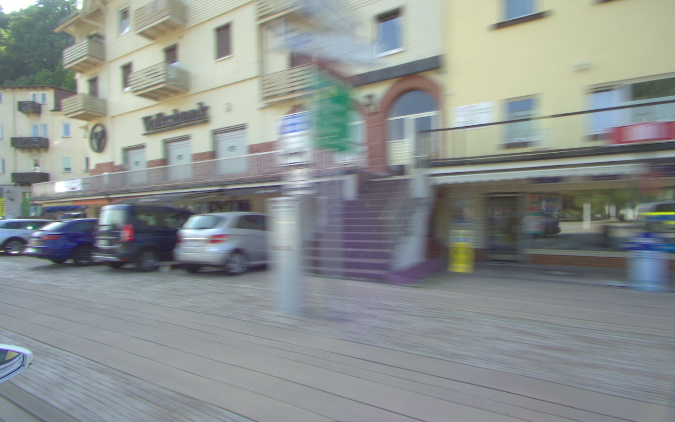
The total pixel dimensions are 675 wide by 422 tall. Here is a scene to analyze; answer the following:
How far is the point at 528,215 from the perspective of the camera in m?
10.6

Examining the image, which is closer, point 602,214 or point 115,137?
point 602,214

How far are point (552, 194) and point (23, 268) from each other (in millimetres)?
15889

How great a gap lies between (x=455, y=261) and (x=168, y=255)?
8942 mm

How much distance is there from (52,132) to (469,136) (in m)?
45.5

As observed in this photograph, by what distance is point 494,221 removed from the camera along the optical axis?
11.5 m

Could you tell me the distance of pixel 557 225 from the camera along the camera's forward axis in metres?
11.0

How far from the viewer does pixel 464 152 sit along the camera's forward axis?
11.5 meters

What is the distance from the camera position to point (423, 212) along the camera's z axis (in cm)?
955

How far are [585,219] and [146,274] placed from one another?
12314mm

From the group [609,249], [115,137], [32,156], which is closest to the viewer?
[609,249]

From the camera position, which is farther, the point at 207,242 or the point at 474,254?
the point at 474,254

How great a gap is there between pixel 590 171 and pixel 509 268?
3.47 metres

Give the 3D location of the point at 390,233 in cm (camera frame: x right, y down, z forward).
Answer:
(129, 38, 854)

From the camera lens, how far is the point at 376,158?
1309 centimetres

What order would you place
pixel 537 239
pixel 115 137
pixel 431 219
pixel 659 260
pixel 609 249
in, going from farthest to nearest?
pixel 115 137
pixel 431 219
pixel 537 239
pixel 609 249
pixel 659 260

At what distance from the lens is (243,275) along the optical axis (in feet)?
28.4

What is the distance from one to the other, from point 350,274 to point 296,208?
28.5 feet

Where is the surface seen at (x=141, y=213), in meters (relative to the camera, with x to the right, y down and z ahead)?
(-5.28, -0.11, 9.26)

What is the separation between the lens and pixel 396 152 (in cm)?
1297

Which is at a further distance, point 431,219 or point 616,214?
point 431,219

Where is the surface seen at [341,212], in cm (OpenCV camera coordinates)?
(10, -12, 984)

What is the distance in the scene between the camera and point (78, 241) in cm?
1034
